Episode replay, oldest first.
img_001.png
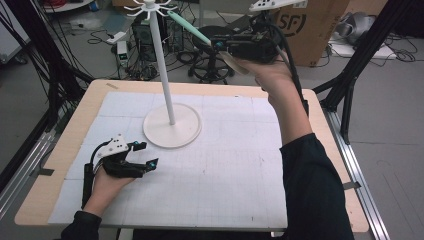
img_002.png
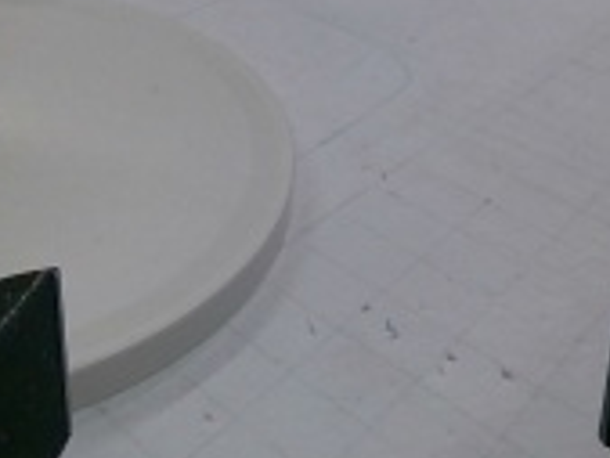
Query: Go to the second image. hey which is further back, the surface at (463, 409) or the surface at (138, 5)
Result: The surface at (138, 5)
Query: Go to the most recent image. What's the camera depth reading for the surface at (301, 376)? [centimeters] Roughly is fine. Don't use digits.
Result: Nineteen centimetres
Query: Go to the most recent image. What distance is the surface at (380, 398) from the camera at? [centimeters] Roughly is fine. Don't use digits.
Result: Eighteen centimetres
